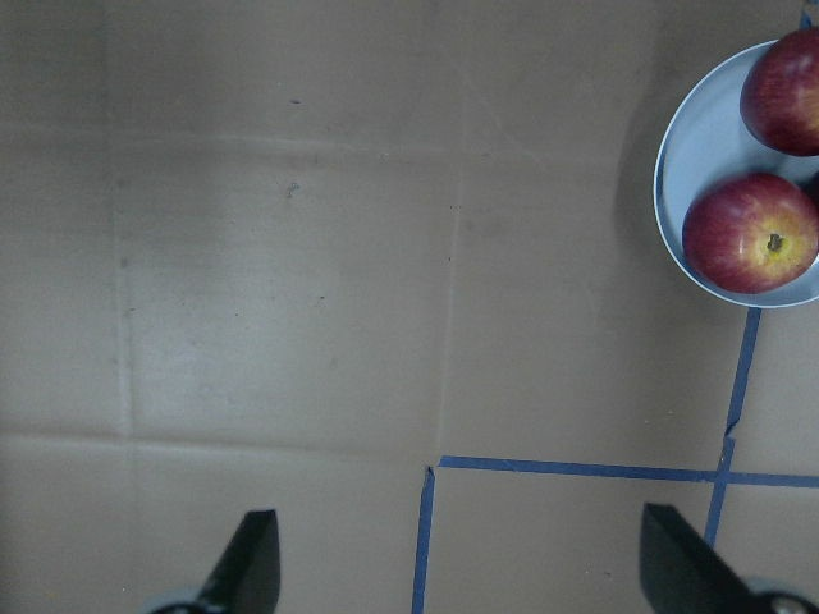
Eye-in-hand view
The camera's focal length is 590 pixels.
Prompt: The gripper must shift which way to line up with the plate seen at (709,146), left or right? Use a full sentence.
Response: Relative to the end effector, the plate seen at (709,146) falls on the right.

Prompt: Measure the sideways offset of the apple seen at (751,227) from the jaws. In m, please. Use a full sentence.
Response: The left/right gap between the gripper fingers and the apple seen at (751,227) measures 0.197 m to the right.

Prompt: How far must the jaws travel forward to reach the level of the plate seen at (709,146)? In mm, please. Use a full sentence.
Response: The forward offset of the plate seen at (709,146) from the gripper's fingertips along the tool axis is 272 mm.

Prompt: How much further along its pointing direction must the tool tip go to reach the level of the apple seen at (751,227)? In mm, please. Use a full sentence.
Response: The approach depth from the fingertips to the apple seen at (751,227) is about 213 mm.

